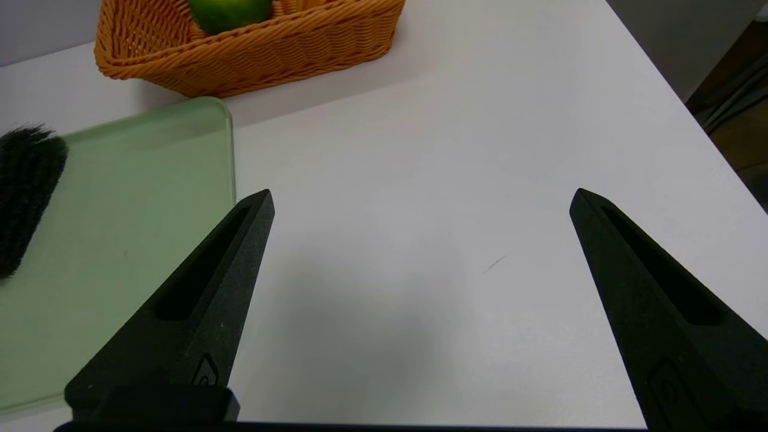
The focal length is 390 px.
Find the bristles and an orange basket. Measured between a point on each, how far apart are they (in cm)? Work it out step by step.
Bristles: at (24, 192), depth ~ 36.3 cm
Orange basket: at (240, 54), depth ~ 34.6 cm
Gap across the image ~ 24.3 cm
Depth gap = 36.3 - 34.6 = 1.7 cm
Straight-line distance = sqrt(gap across the image**2 + depth gap**2) = sqrt(24.3**2 + 1.7**2) = 24.4 cm
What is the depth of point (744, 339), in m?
0.068
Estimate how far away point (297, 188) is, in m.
0.351
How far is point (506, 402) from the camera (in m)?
0.256
